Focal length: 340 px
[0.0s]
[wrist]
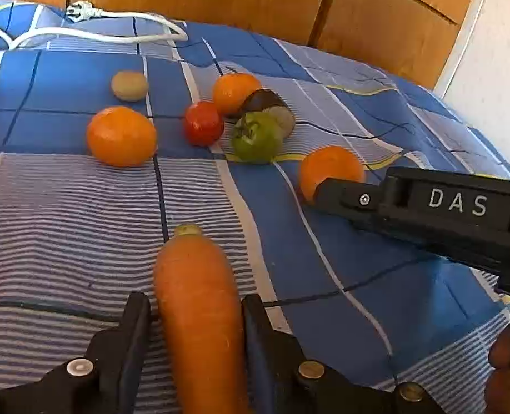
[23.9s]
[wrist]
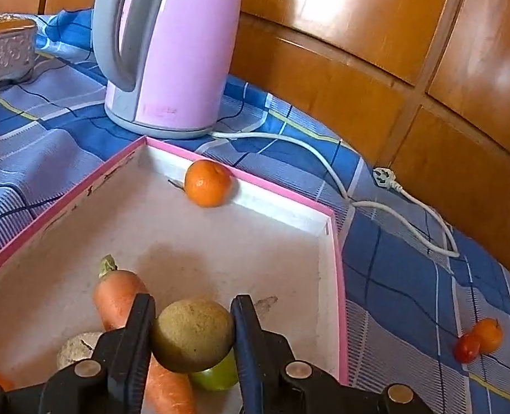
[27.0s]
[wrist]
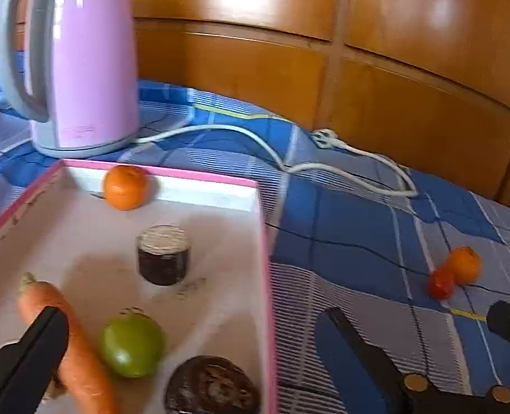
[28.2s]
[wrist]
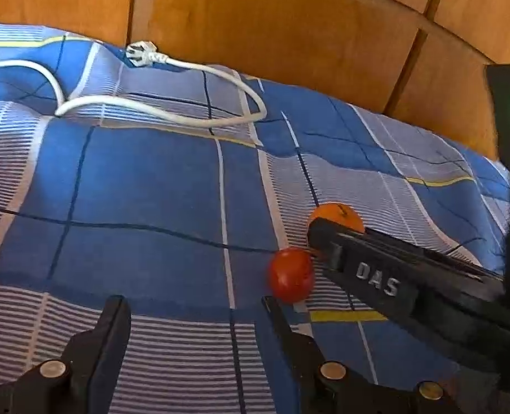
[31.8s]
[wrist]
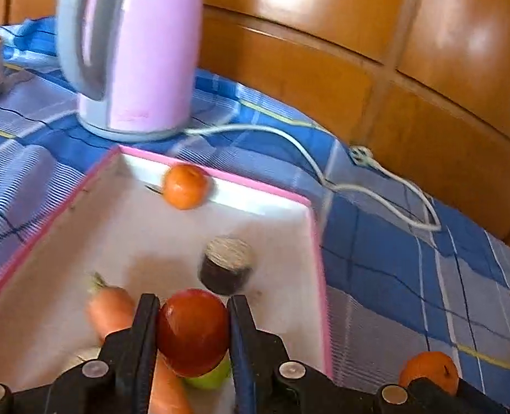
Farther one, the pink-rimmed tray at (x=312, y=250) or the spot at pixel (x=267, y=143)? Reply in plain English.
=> Between the pink-rimmed tray at (x=312, y=250) and the spot at pixel (x=267, y=143), the greater distance from the camera belongs to the spot at pixel (x=267, y=143).
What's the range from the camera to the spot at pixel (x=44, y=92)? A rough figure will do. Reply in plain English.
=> The estimated depth of the spot at pixel (x=44, y=92) from the camera is 413 mm.
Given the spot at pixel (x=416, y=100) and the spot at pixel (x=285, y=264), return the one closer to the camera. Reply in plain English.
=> Out of the spot at pixel (x=416, y=100) and the spot at pixel (x=285, y=264), closest to the camera is the spot at pixel (x=285, y=264).
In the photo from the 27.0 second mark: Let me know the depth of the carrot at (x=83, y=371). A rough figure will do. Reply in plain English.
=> The camera is separated from the carrot at (x=83, y=371) by 128 mm.
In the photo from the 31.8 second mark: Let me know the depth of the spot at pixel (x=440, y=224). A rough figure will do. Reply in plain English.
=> In camera coordinates, the spot at pixel (x=440, y=224) has a depth of 454 mm.
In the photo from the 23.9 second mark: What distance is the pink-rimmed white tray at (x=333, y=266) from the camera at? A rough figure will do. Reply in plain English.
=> Along the camera's viewing axis, the pink-rimmed white tray at (x=333, y=266) is 243 mm out.
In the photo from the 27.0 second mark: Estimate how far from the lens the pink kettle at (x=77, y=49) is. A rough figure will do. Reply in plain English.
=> The range from the camera to the pink kettle at (x=77, y=49) is 294 mm.
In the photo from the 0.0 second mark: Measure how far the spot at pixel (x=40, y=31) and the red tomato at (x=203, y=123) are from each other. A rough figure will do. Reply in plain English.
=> Straight-line distance, the spot at pixel (x=40, y=31) to the red tomato at (x=203, y=123): 184 mm.
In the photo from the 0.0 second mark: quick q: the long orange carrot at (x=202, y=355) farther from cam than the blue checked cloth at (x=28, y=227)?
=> No.
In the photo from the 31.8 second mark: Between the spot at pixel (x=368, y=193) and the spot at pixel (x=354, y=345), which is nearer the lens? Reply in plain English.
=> Of the spot at pixel (x=368, y=193) and the spot at pixel (x=354, y=345), the one nearer the lens is the spot at pixel (x=354, y=345).
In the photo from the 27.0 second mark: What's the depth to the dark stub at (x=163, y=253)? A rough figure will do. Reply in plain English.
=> The camera is separated from the dark stub at (x=163, y=253) by 203 mm.
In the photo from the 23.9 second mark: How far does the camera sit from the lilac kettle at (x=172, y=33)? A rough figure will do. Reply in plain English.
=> Relative to the camera, the lilac kettle at (x=172, y=33) sits at a depth of 306 mm.
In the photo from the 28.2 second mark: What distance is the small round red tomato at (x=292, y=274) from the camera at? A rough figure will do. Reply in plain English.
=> The small round red tomato at (x=292, y=274) lies at roughly 178 mm from the camera.
